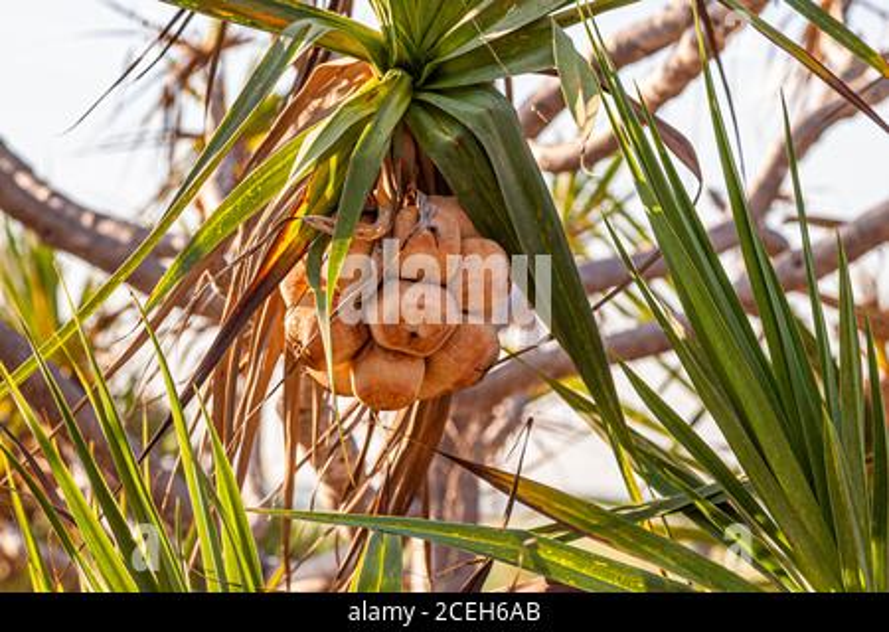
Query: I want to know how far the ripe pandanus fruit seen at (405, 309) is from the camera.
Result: Close to 6.5 ft.
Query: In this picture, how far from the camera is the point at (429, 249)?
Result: It's roughly 6.6 ft from the lens.
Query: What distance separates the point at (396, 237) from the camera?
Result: Close to 6.6 ft.
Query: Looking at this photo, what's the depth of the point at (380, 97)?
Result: Depth: 6.8 ft.
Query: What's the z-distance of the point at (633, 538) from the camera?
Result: Depth: 6.5 ft.
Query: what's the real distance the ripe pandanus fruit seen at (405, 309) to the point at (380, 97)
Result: Estimated: 0.7 ft.
